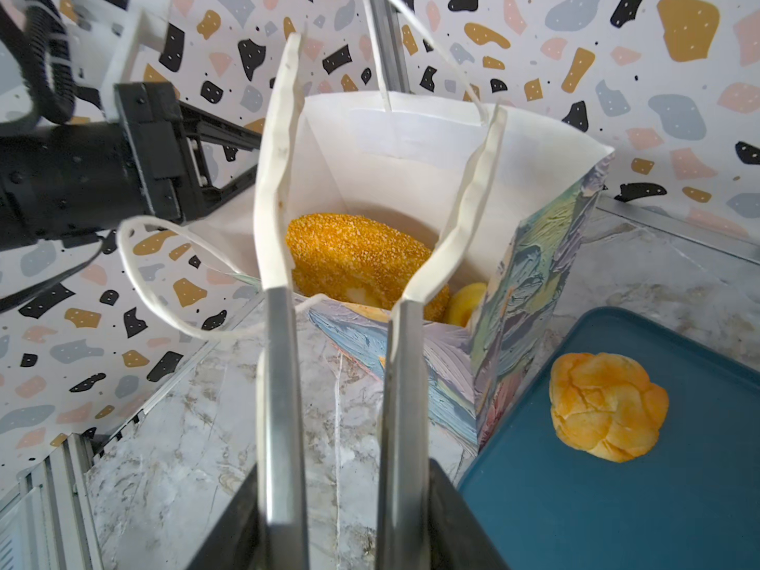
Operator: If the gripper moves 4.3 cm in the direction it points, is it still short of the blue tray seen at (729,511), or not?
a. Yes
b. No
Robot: a. Yes
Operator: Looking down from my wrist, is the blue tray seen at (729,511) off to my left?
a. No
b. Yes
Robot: a. No
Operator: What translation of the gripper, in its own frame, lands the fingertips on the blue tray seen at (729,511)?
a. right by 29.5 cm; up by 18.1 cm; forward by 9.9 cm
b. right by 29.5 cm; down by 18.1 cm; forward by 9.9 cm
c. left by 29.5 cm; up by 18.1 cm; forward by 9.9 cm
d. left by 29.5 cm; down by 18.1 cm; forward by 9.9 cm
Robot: b. right by 29.5 cm; down by 18.1 cm; forward by 9.9 cm
